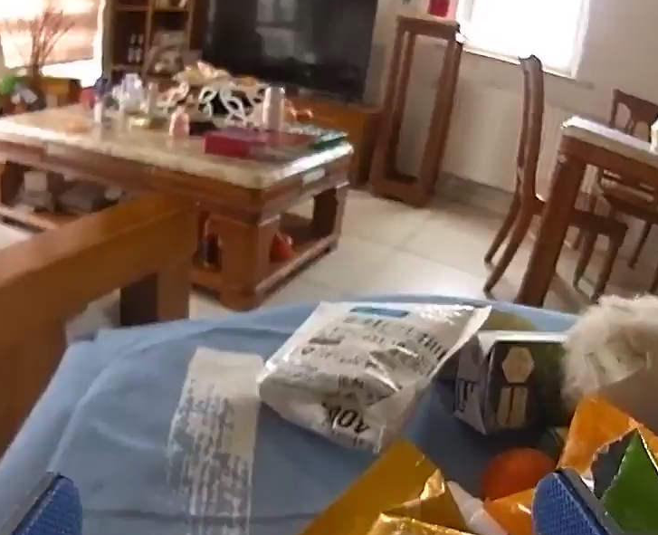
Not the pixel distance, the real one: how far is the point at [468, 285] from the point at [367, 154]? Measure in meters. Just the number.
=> 1.28
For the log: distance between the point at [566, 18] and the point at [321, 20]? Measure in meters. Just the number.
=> 1.52
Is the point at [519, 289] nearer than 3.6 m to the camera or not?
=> yes
